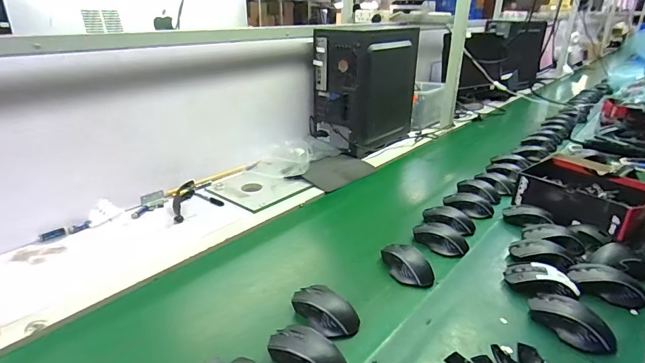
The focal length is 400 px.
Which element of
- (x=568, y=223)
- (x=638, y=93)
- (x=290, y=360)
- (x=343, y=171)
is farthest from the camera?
(x=638, y=93)

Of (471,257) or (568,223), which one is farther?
(568,223)

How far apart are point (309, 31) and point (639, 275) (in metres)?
0.98

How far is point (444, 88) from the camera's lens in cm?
157.6

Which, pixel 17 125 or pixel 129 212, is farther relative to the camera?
pixel 129 212

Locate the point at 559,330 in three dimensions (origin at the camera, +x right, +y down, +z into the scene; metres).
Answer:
(0.357, 0.223, 0.596)

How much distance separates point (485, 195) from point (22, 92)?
41.05 inches

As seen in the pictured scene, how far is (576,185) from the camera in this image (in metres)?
1.04

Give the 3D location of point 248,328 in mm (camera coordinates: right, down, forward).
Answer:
(-119, 237, 638)

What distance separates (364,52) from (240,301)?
782mm

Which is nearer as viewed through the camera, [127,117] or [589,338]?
[589,338]

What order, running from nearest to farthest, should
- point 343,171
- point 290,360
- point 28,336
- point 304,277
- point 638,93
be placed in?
point 290,360 → point 28,336 → point 304,277 → point 343,171 → point 638,93

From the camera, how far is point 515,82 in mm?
2126

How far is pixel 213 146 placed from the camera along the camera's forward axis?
109.2 centimetres

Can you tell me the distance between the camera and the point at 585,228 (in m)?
0.87

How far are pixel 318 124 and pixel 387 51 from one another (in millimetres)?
315

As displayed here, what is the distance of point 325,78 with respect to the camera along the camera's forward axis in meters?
1.25

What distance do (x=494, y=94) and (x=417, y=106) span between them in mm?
710

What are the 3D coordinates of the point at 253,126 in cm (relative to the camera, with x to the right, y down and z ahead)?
(-20.0, -15.9, 115.3)

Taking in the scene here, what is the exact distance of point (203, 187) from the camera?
105.6 cm

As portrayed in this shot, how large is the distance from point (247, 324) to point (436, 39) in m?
1.58

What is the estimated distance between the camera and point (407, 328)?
605mm

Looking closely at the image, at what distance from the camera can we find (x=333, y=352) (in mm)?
533
